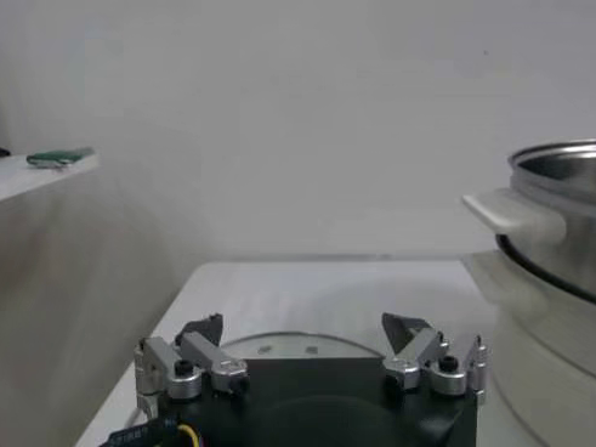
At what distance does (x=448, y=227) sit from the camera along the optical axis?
0.67 meters

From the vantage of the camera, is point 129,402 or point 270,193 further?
point 270,193

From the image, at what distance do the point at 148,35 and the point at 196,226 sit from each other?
1.043 ft

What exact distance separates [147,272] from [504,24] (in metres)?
0.71

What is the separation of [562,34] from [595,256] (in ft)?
1.51

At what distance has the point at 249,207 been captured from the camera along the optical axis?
0.69 m

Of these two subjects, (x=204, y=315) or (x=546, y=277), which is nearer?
(x=546, y=277)

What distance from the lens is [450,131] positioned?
622 mm

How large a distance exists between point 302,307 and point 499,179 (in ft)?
1.22

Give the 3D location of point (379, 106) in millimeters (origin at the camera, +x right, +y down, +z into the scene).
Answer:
(125, -180, 620)

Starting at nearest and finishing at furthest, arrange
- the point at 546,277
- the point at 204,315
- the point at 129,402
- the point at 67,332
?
the point at 546,277, the point at 129,402, the point at 204,315, the point at 67,332

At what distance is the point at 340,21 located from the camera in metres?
0.59

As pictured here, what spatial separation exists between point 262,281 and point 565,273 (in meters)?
0.42

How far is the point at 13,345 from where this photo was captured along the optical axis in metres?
0.82

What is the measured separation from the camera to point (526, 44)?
1.888 feet

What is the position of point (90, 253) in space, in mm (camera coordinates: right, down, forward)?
(-394, 57, 739)

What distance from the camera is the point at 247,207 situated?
687 millimetres

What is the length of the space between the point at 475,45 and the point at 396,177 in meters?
0.22

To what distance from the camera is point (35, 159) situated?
482mm

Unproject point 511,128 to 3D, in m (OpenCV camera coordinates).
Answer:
(0.322, -0.143, 0.612)

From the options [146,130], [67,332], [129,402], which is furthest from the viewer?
[67,332]

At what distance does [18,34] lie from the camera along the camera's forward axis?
63.9cm

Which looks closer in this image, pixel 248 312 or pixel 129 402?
pixel 129 402
